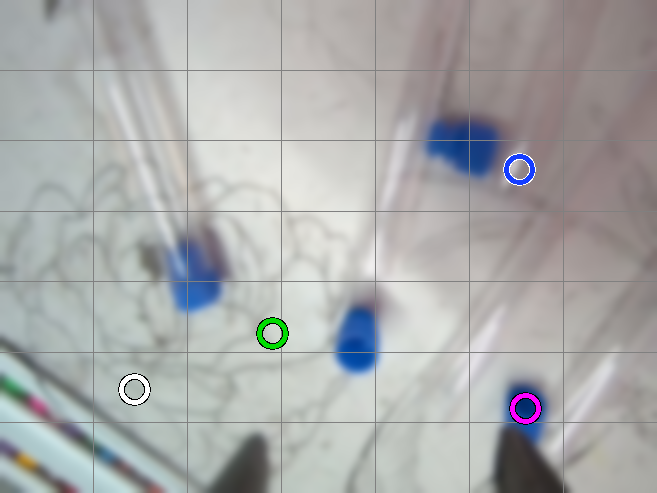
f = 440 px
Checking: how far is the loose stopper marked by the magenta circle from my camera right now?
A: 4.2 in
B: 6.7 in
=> B
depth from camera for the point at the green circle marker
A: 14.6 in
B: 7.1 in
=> B
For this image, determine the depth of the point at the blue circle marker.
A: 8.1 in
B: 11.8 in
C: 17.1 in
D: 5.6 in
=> D
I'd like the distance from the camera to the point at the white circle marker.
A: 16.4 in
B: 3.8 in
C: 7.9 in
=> C
